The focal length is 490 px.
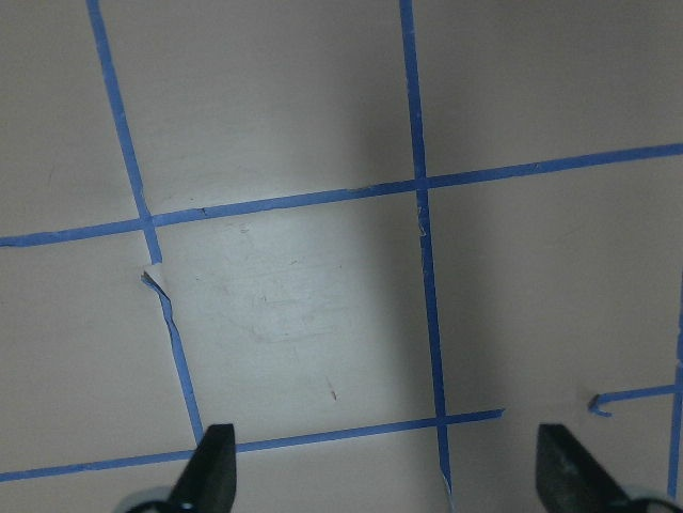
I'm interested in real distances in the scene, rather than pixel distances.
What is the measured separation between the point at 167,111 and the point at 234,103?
0.182ft

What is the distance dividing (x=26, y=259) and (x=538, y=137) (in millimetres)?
459

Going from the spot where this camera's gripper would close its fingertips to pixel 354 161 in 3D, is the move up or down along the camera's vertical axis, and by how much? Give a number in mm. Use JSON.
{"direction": "up", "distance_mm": 140}

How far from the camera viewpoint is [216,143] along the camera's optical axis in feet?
1.359

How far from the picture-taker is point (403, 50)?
1.307ft

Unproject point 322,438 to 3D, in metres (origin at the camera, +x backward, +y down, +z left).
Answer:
(-0.499, 0.181, 0.022)

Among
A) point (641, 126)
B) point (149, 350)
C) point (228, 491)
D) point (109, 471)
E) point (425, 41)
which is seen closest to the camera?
point (228, 491)

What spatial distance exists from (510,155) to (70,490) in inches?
21.26

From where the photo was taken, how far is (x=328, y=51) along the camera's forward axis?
1.301ft

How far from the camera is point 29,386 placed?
1.546ft

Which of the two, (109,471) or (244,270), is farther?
(109,471)

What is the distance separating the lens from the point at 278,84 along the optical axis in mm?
403

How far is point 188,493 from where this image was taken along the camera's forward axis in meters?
0.111

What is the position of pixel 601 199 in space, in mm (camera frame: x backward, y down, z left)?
(-439, -53, -228)

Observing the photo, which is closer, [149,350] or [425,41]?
[425,41]

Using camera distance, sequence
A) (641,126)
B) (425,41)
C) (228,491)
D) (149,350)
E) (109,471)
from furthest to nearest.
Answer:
(109,471) > (149,350) > (641,126) > (425,41) > (228,491)

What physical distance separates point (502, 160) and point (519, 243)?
7.7cm

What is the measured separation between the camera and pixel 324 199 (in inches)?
16.95

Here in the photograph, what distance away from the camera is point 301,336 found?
46.6 cm

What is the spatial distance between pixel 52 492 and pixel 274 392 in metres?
0.257

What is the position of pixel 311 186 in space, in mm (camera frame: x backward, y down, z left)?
(-427, -62, 29)

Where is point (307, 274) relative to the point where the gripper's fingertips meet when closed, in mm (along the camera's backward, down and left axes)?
(-289, -43, 46)

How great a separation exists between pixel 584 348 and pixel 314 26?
38.4 cm

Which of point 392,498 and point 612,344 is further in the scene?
point 392,498

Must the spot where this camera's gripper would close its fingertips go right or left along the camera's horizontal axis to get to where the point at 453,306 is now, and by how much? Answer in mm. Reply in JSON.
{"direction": "right", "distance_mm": 89}

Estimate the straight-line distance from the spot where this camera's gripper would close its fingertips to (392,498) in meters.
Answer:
0.412

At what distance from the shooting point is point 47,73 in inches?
15.54
